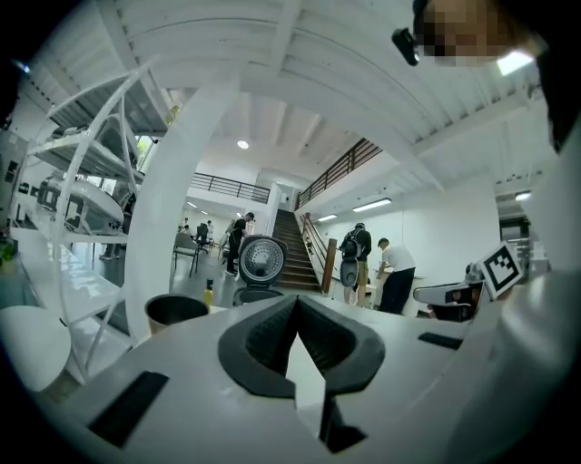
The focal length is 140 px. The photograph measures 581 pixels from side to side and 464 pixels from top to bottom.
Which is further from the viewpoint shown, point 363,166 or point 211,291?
point 363,166

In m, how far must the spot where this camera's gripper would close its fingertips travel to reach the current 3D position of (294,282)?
3.12

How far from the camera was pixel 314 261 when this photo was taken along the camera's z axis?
12.416 feet

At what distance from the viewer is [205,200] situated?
529.5 cm

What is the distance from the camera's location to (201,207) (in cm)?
530.9

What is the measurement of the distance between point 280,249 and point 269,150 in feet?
21.23

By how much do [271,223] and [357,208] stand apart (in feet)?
7.57

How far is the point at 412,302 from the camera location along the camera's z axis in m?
1.82

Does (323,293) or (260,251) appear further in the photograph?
(323,293)

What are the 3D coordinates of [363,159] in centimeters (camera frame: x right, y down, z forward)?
(155.6, -158.4, 265.4)

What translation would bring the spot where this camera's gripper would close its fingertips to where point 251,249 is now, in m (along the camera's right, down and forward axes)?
(-0.223, 0.049, 0.575)

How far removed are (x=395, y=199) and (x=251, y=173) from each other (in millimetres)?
5707

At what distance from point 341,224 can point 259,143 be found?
512.6 centimetres

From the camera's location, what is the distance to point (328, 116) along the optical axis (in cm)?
118.9

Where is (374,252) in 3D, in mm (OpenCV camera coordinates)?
(2099, 587, 3231)

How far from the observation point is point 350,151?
320.8cm

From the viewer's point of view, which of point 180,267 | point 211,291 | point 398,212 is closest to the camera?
point 211,291

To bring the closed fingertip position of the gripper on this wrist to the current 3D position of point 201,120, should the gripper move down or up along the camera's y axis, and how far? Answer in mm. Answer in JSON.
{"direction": "up", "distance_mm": 842}

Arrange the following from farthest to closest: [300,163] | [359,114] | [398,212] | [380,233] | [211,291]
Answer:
[300,163]
[380,233]
[398,212]
[359,114]
[211,291]

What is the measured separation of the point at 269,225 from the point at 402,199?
3.16 meters

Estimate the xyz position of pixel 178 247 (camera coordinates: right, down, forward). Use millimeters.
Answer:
(-2198, 344, 2148)

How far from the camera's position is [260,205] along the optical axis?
603.0 cm

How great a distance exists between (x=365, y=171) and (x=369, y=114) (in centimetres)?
142.8

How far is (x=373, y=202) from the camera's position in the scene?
2913mm

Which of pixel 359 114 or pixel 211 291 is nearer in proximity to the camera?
pixel 211 291

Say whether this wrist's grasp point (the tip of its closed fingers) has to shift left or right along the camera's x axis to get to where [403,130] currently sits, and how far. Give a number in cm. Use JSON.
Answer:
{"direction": "right", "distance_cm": 141.5}

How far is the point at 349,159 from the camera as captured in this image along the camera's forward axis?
126.38 inches
